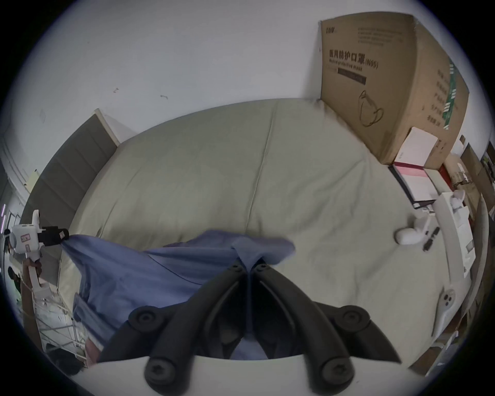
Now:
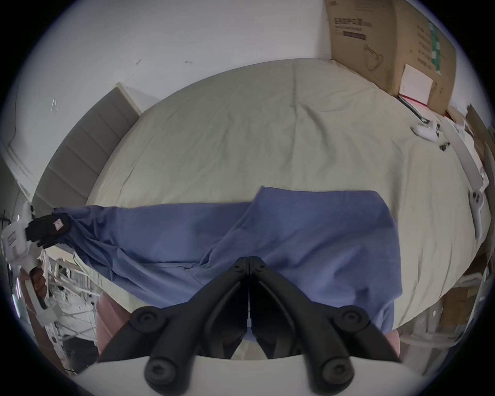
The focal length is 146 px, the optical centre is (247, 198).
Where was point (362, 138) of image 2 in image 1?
[314, 282]
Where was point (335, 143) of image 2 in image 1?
hidden
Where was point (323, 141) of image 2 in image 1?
hidden
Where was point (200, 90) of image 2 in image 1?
[169, 140]
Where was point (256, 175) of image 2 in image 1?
hidden
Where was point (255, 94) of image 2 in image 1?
[213, 177]
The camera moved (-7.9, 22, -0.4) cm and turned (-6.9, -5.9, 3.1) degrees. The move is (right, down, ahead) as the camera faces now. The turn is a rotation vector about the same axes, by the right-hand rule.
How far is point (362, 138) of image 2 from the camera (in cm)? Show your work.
Same point in image 1: (314, 282)
Lens distortion: too large to triangulate
Estimated depth ≈ 20.4 cm
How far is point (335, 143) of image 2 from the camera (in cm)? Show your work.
Same point in image 1: hidden, so can't triangulate
Estimated depth ≈ 21.3 cm
